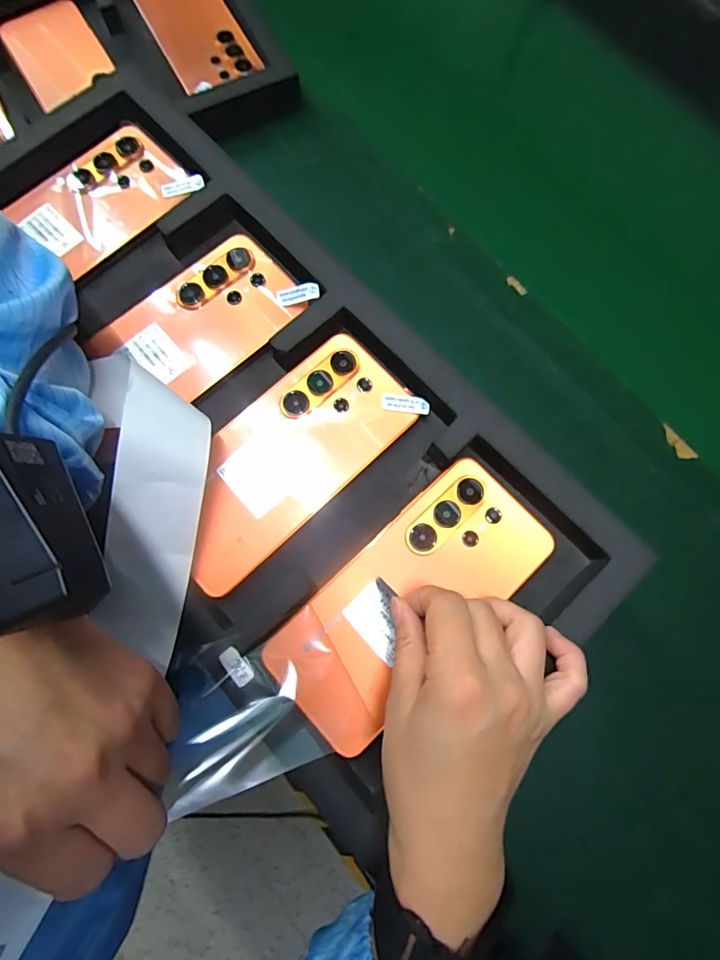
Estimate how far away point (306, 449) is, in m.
0.269
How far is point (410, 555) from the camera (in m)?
0.254
